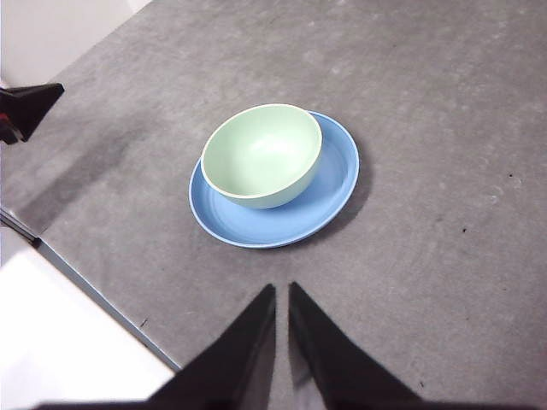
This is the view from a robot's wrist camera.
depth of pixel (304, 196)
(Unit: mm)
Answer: 425 millimetres.
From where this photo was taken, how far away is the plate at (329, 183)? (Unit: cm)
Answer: 42.7 centimetres.
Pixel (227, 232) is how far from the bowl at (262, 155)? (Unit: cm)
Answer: 10.9 centimetres.
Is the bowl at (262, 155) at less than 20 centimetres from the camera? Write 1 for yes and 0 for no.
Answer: 0
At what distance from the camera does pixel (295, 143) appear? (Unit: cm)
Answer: 44.9 centimetres.
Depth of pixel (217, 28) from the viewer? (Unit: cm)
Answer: 69.0 centimetres.
